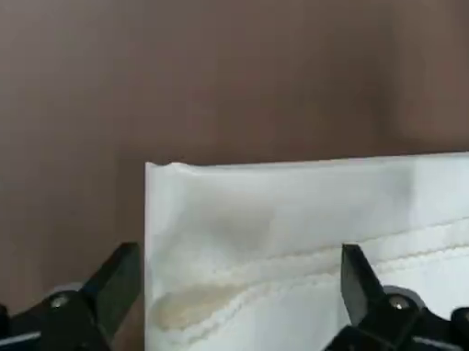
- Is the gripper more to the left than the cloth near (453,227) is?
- Yes
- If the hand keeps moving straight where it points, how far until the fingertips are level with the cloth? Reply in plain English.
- The along-axis distance from the fingertips to the cloth works out to 0.059 m.
